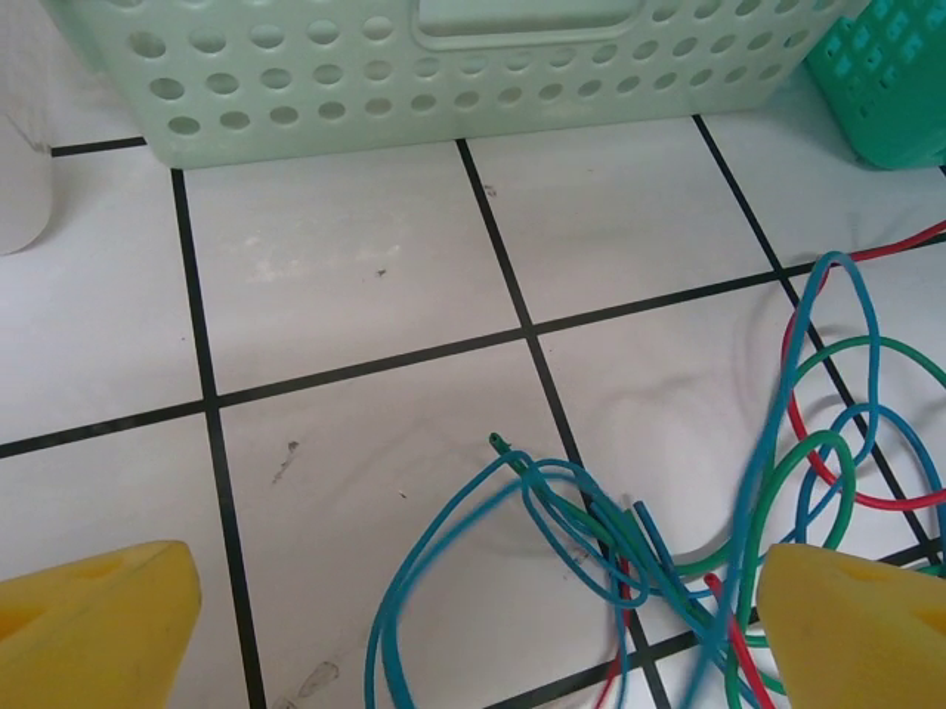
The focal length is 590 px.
Q: Tell me how the hand must move, in its own frame, to be at the pale mint basket at (225,80). I need it in centimeters. Roughly is fine. Leave out the unit. Use signs: + is left and down and forward.
A: 7, -7, 11
Q: What translation, sideways and vertical only, points the jaws at the teal basket at (878,65) in centimeters? Roughly is fine. Leave out the unit. Use signs: + is left and down.
A: -15, -7
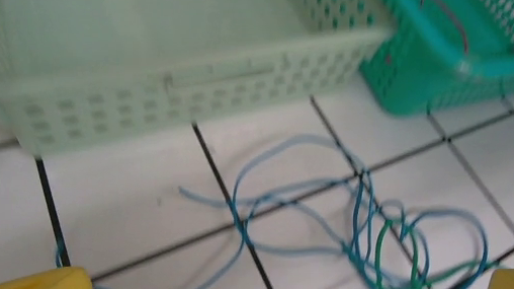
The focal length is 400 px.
Q: Tell me how the hand must move, in its own frame, to be at the pale mint basket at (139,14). I need it in centimeters. Roughly is fine. Leave out the unit. Count left and down and forward as positive.
A: 12, -2, 27
